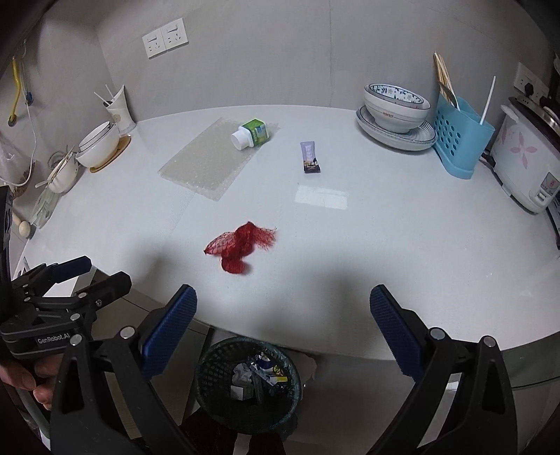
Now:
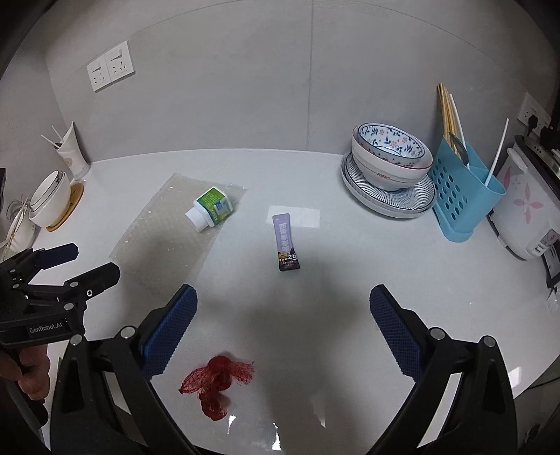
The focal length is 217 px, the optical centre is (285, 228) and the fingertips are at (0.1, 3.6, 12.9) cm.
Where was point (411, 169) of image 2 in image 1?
[411, 108]
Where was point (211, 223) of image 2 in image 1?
[251, 143]
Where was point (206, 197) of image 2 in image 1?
[249, 124]
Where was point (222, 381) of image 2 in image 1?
[245, 245]
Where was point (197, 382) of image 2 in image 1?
[222, 245]
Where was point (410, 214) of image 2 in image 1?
[412, 144]
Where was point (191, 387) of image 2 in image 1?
[216, 250]
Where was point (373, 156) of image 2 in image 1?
[380, 100]
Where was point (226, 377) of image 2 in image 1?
[250, 244]
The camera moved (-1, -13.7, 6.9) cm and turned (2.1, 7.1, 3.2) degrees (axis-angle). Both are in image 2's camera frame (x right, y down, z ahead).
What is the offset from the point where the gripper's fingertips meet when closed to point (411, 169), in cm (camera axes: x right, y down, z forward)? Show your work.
Same point in image 1: (411, 108)
Lens distortion: too large to triangulate
Estimated depth ≈ 27.5 cm
Right of the camera ≈ 18.9 cm
Down from the camera ≈ -8.7 cm
From the fingertips = (right, down, depth) − fingertips = (18.9, -8.7, 27.5) − (0.1, 3.6, 12.9) = (18.8, -12.3, 14.6) cm
Is that point where the fingertips would close? no
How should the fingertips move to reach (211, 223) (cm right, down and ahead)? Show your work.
Same point in image 1: (251, 143)
Lens distortion: too large to triangulate
Estimated depth ≈ 31.4 cm
Right of the camera ≈ -11.2 cm
Down from the camera ≈ -0.7 cm
From the fingertips = (right, down, depth) − fingertips = (-11.2, -0.7, 31.4) − (0.1, 3.6, 12.9) = (-11.3, -4.3, 18.5) cm
Is that point where the fingertips would close? no
